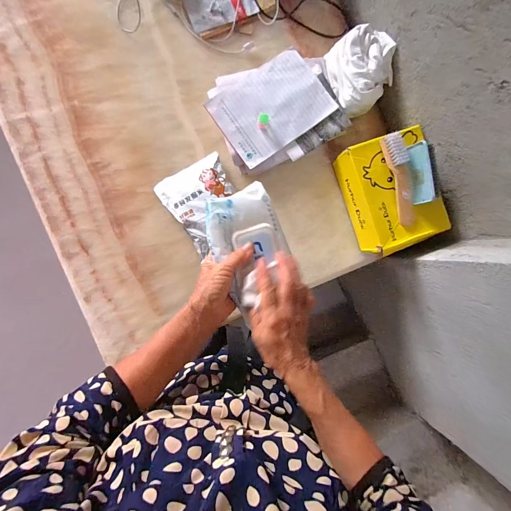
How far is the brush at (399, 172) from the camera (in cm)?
62.7
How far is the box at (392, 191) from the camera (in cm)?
67.2
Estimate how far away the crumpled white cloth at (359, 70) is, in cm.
68.8
